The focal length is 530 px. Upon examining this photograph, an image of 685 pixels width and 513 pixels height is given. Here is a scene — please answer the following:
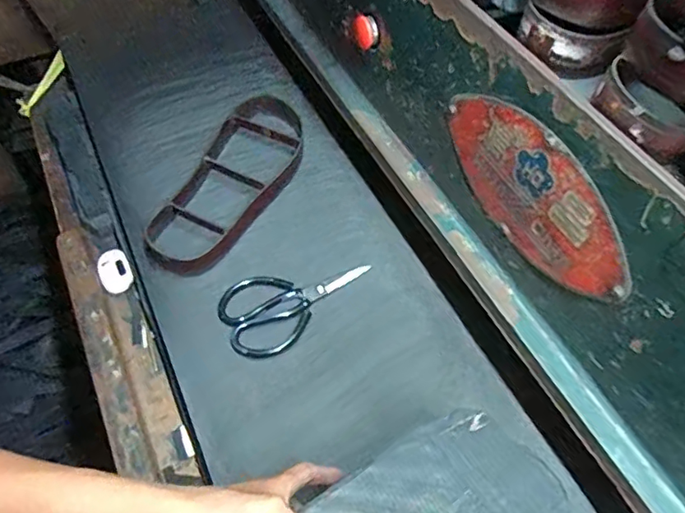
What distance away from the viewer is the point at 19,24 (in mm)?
1112

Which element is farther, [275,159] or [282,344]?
[275,159]

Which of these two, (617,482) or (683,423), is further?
(617,482)

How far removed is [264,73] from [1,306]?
0.887 metres

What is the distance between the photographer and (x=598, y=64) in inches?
16.79

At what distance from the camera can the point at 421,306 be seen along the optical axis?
2.129 feet

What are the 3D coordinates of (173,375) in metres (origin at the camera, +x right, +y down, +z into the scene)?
(-0.192, 0.135, 0.599)

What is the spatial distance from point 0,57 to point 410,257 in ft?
3.491

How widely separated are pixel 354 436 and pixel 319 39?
0.544m

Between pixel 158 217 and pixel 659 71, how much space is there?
55.1cm

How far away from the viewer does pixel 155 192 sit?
0.723 m

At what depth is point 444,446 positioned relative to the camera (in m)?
0.445

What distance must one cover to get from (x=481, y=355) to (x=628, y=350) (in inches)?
7.59

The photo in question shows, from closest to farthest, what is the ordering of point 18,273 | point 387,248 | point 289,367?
point 289,367, point 387,248, point 18,273

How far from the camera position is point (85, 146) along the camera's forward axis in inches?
30.92

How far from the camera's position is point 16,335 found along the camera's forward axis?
1237mm

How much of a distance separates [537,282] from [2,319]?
123.1 centimetres

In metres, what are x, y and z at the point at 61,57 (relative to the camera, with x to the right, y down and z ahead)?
(-0.489, -0.347, 0.891)

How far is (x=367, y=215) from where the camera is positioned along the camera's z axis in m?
0.717

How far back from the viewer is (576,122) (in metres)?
0.406

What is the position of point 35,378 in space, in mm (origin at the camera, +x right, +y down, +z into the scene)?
(-731, 291, 1242)

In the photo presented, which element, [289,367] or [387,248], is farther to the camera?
[387,248]

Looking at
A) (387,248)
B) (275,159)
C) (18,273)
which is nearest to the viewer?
(387,248)
